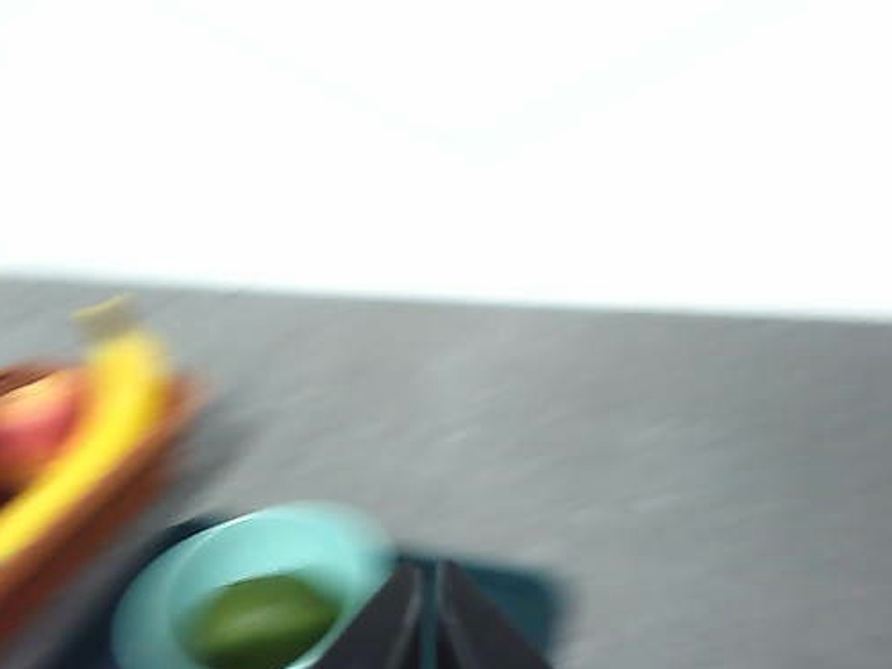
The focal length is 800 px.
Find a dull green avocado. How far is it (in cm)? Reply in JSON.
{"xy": [261, 623], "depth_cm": 39.8}
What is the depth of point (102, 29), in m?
0.774
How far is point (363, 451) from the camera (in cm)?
60.1
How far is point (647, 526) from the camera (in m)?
0.503
